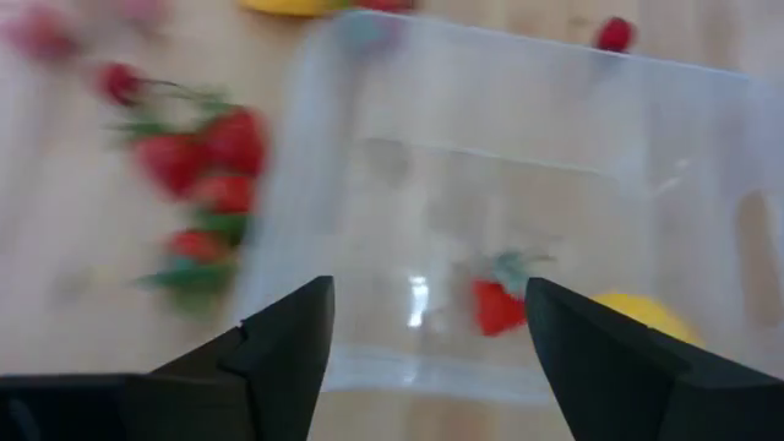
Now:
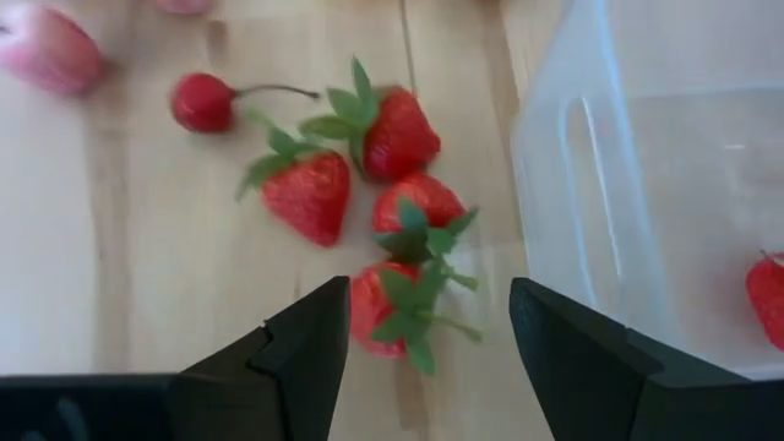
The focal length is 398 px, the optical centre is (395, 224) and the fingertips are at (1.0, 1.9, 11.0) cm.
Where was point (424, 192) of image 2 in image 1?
[226, 189]
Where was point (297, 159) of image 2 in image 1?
[162, 133]
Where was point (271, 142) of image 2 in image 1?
[154, 117]
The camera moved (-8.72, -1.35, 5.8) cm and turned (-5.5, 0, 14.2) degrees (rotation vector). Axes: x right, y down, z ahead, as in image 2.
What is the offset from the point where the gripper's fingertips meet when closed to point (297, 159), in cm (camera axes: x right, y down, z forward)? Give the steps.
In image 1: (162, 133)
Lens distortion: small
Without the rotation = (162, 133) rotated by (5.5, 0, -14.2) degrees = (137, 154)
Shift in x = 137 − 297 = -160 px
Pixels from centre = 137 − 395 = -258 px
Depth = (focal length × move right − pixels from centre × move ahead) / shift = (398 × (-8.72) − (-258) × 5.8) / (-160) = (-3470.56 − (-1496.4)) / (-160) = -1974.16 / (-160) = 12.3 cm
Right of the camera = (x − centre x) × depth / focal length = (297 − 395) × 12.3 / 398 = -3.0 cm
Down from the camera = (y − centre y) × depth / focal length = (159 − 224) × 12.3 / 398 = -2.0 cm
From the fingertips = (right, down, depth) − fingertips = (-3.0, -2.0, 12.3) − (1.0, 1.9, 11.0) = (-4.0, -3.9, 1.3) cm
Is that point where the fingertips would close? no
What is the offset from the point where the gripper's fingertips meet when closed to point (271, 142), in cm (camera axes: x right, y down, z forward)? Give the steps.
In image 1: (154, 117)
Lens distortion: small
Without the rotation = (154, 117) rotated by (5.5, 0, -14.2) degrees = (124, 140)
Shift in x = 124 − 271 = -147 px
Pixels from centre = 124 − 395 = -271 px
Depth = (focal length × move right − pixels from centre × move ahead) / shift = (398 × (-8.72) − (-271) × 5.8) / (-147) = (-3470.56 − (-1571.8)) / (-147) = -1898.76 / (-147) = 12.9 cm
Right of the camera = (x − centre x) × depth / focal length = (271 − 395) × 12.9 / 398 = -4.0 cm
Down from the camera = (y − centre y) × depth / focal length = (142 − 224) × 12.9 / 398 = -2.7 cm
From the fingertips = (right, down, depth) − fingertips = (-4.0, -2.7, 12.9) − (1.0, 1.9, 11.0) = (-5.0, -4.6, 1.9) cm
Is that point where the fingertips would close? no
